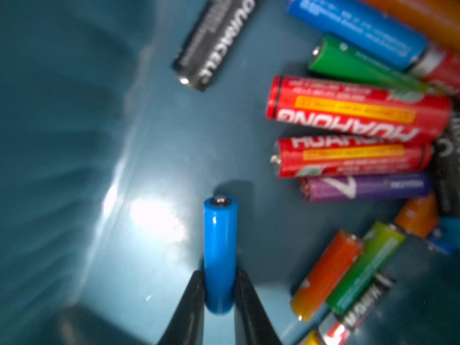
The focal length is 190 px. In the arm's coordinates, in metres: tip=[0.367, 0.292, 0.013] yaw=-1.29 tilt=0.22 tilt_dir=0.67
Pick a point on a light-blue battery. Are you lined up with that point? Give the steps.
Light-blue battery: at (220, 239)
Where the gripper would land: (214, 282)
Error right in the picture ≈ 0.003 m
Error up in the picture ≈ 0.029 m
Picture right, in the arm's axes = (cos(yaw), sin(yaw)) = (cos(-1.29), sin(-1.29)) = (0.277, -0.961)
Picture up, in the arm's axes = (-sin(yaw), cos(yaw)) = (0.961, 0.277)
Move = error right × picture right + error up × picture up = 0.003 × (0.277, -0.961) + 0.029 × (0.961, 0.277) = (0.029, 0.005) m
Goal = tip + move = (0.367, 0.292) + (0.029, 0.005) = (0.396, 0.297) m
Distance to move = √(0.029² + 0.005²) = 0.029 m
Lined up (within 0.02 m)? 0.029 ≥ 0.02, so no
